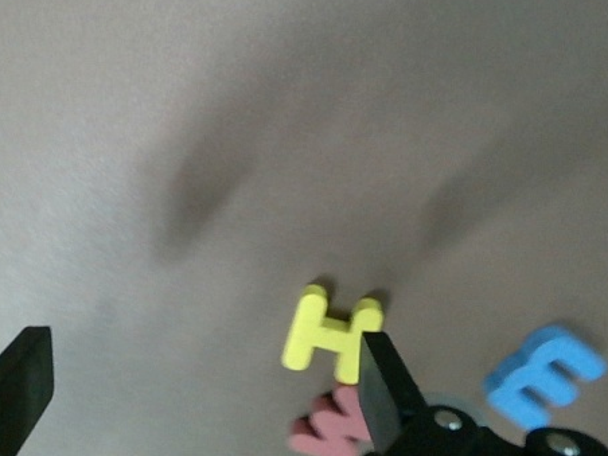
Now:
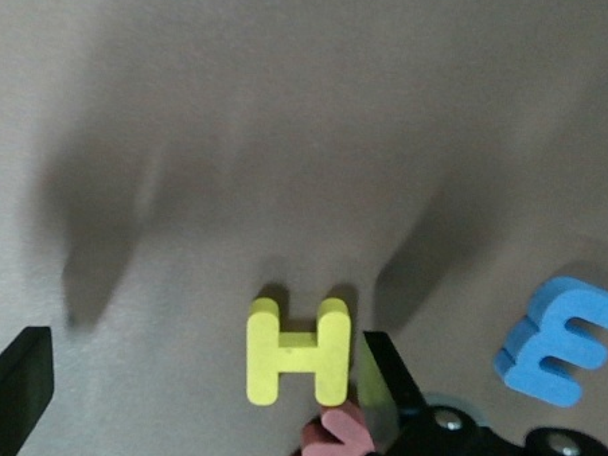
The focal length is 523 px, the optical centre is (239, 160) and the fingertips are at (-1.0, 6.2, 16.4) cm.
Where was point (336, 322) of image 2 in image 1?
[370, 317]
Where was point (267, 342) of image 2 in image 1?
[311, 320]
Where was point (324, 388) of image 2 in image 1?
[347, 367]
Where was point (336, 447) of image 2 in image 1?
[341, 418]
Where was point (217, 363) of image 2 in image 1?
[264, 329]
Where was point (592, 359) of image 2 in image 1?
[564, 397]
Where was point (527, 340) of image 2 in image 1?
[515, 370]
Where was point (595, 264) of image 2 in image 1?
[582, 323]
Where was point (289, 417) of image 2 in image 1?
[308, 386]
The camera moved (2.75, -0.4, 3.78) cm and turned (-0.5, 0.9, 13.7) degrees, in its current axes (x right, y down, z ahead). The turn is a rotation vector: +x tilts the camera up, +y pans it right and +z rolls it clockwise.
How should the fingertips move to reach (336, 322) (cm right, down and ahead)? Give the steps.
Match in image 1: (370, 317)
Lens distortion: small
With the camera's turn undone = (370, 317) rotated by (0.5, -0.9, -13.7) degrees = (394, 277)
Parallax in x = 394 − 336 = 58 px
Pixels from centre = 394 − 239 = 155 px
Depth = (focal length × move right − pixels from centre × move ahead) / parallax = (523 × 2.75 − 155 × 3.78) / 58 = (1438.25 − 585.9) / 58 = 852.35 / 58 = 14.7 cm
Right of the camera = (x − centre x) × depth / focal length = (336 − 239) × 14.7 / 523 = 2.7 cm
Down from the camera = (y − centre y) × depth / focal length = (322 − 160) × 14.7 / 523 = 4.6 cm
From the fingertips = (right, down, depth) − fingertips = (2.7, 4.6, 14.7) − (-1.0, 6.2, 16.4) = (3.7, -1.6, -1.7) cm
Between the fingers? maybe
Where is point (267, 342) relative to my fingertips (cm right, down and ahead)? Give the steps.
Match in image 1: (311, 320)
Lens distortion: small
With the camera's turn undone = (311, 320) rotated by (0.5, -0.9, -13.7) degrees = (338, 294)
Parallax in x = 338 − 267 = 71 px
Pixels from centre = 338 − 239 = 99 px
Depth = (focal length × move right − pixels from centre × move ahead) / parallax = (523 × 2.75 − 99 × 3.78) / 71 = (1438.25 − 374.22) / 71 = 1064.03 / 71 = 15.0 cm
Right of the camera = (x − centre x) × depth / focal length = (267 − 239) × 15.0 / 523 = 0.8 cm
Down from the camera = (y − centre y) × depth / focal length = (342 − 160) × 15.0 / 523 = 5.2 cm
From the fingertips = (right, down, depth) − fingertips = (0.8, 5.2, 15.0) − (-1.0, 6.2, 16.4) = (1.8, -1.0, -1.4) cm
Between the fingers? maybe
